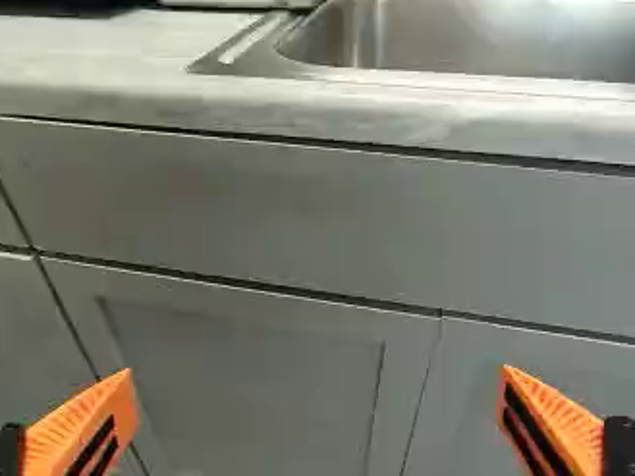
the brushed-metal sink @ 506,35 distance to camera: 71 centimeters
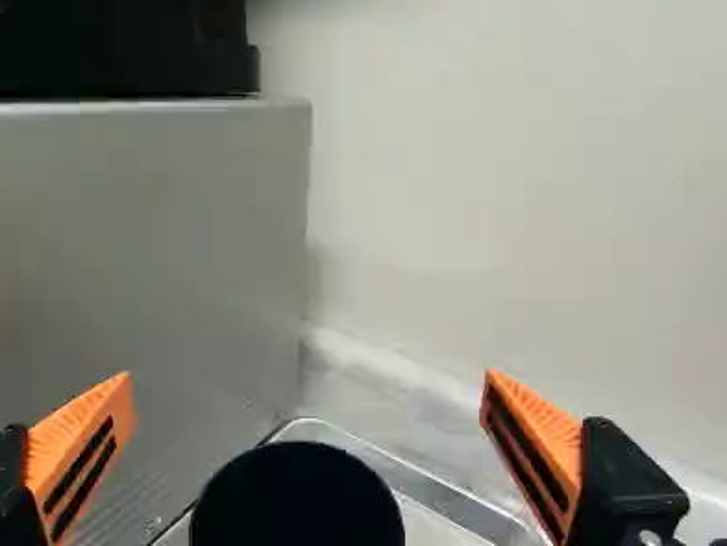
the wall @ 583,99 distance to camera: 32 centimeters
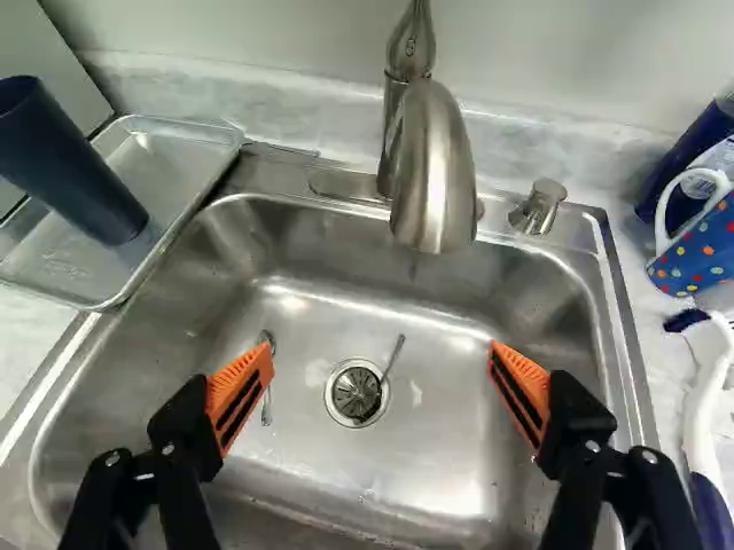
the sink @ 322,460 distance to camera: 43 centimeters
